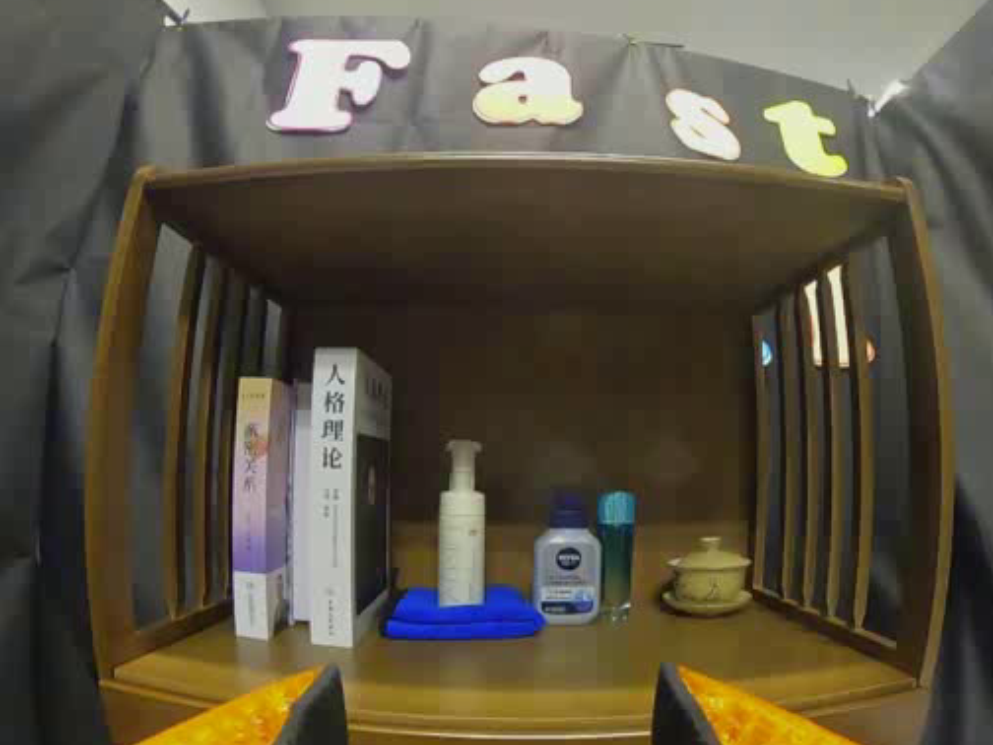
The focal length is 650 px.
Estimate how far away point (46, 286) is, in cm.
82.3
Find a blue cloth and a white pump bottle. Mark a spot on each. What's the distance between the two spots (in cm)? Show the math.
Blue cloth: at (497, 617), depth: about 51.9 cm
White pump bottle: at (463, 505), depth: about 58.4 cm
Offset across the image: about 10.6 cm
Depth offset = 58.4 - 51.9 = 6.5 cm
Distance = sqrt(offset across the image^2 + depth offset^2) = sqrt(10.6^2 + 6.5^2) = 12.4 cm
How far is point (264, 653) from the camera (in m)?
0.431
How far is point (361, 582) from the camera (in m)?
0.502
